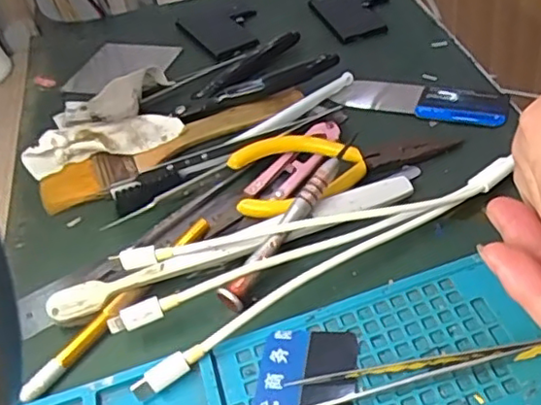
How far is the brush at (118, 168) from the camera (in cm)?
37.2
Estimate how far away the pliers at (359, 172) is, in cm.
34.4
